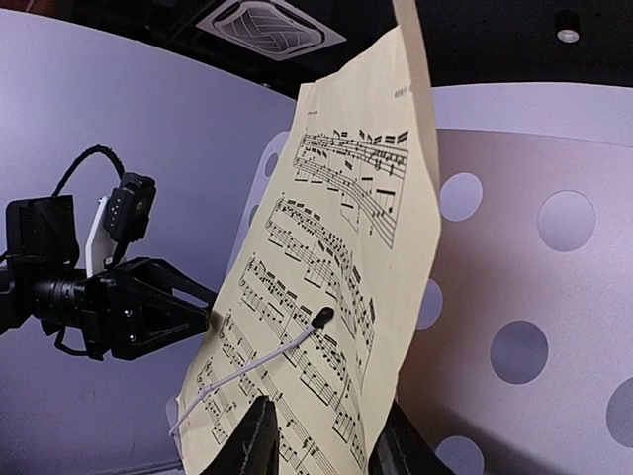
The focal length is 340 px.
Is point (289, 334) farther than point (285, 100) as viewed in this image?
No

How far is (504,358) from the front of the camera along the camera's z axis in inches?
3.45

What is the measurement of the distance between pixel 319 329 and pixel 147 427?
0.768 meters

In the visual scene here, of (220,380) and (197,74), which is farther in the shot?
(197,74)

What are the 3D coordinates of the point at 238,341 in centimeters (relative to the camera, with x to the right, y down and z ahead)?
(-5.5, 7.4, 22.3)

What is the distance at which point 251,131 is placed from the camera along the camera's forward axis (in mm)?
728

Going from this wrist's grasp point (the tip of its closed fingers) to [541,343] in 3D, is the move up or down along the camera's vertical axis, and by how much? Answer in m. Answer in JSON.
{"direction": "up", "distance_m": 0.021}

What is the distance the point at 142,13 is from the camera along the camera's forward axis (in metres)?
2.414

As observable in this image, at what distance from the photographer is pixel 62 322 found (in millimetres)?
239

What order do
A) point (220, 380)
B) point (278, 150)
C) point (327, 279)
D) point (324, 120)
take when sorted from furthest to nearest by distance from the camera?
point (278, 150)
point (220, 380)
point (324, 120)
point (327, 279)

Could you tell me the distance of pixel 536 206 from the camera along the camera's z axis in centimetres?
9.2

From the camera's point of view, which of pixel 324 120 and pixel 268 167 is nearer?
pixel 324 120

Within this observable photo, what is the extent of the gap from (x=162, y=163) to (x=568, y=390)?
0.678m

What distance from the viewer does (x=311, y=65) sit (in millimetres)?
3427

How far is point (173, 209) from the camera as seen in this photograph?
2.094 ft

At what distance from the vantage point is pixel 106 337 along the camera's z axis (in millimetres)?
219

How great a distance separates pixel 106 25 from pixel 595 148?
137.64 inches

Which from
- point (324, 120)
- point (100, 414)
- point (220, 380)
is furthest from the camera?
point (100, 414)

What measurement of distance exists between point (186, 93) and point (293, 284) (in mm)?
576

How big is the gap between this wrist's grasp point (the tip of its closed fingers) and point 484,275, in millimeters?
67

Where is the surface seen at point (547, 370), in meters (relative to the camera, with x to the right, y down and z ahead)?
(0.065, 0.038, 0.075)

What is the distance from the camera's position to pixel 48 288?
0.233 metres

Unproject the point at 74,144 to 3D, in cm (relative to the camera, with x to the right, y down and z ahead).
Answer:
(-43.3, -16.0, 47.6)

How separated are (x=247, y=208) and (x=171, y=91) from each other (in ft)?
1.532

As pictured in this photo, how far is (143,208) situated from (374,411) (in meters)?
0.247

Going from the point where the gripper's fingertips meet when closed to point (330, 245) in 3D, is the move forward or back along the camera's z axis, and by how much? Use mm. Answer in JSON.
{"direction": "forward", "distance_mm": 76}

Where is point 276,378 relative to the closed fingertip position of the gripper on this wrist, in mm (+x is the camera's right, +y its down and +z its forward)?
(-25, 30, 87)
